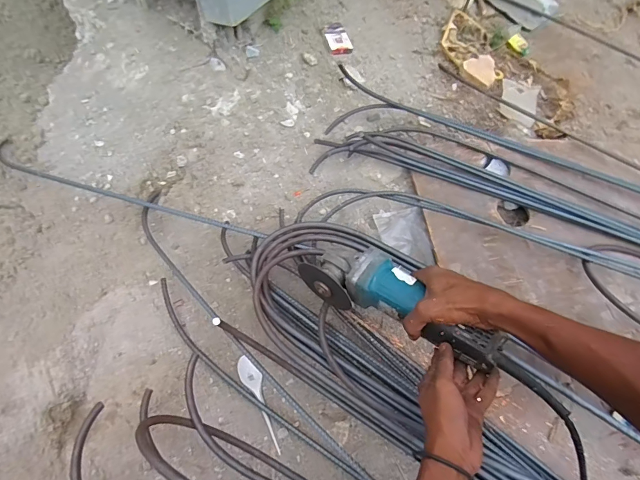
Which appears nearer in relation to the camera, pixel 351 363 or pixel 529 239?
pixel 351 363

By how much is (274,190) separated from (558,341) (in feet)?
1.771

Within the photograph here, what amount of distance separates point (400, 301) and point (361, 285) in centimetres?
5.4

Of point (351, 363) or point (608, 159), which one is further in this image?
point (608, 159)

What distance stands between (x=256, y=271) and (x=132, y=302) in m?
0.245

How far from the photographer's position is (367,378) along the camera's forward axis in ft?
1.748

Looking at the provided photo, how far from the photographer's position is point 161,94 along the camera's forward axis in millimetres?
806

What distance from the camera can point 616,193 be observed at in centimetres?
73.3

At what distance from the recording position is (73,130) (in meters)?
0.839

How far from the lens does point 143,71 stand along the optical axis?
0.821 m

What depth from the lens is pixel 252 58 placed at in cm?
87.4

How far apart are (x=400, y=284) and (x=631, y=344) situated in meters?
0.235

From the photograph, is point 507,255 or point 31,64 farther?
point 31,64

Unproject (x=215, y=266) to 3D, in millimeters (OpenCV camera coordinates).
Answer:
(-190, 49, 680)

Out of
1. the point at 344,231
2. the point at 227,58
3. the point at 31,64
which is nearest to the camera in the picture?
the point at 344,231

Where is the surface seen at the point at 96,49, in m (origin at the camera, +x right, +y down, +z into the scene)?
(-0.512, -0.436, 0.858)

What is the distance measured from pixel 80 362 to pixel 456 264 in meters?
0.645

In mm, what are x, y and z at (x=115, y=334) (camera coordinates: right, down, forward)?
(-349, 162, 639)

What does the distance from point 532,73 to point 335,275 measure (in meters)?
0.882

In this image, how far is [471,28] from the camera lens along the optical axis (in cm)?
107.2

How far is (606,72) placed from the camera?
103.2 cm

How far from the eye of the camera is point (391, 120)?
83.6cm

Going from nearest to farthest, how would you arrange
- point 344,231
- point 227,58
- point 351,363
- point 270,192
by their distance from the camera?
1. point 351,363
2. point 344,231
3. point 270,192
4. point 227,58
